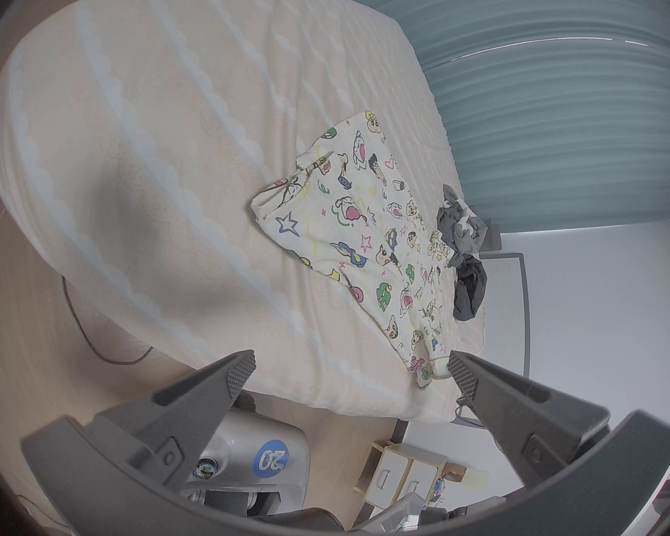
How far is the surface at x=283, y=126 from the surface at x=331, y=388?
roughly 32.0 cm
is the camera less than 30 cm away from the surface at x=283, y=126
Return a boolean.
true
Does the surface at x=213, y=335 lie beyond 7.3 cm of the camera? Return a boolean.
true
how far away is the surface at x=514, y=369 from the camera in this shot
roughly 103.8 cm
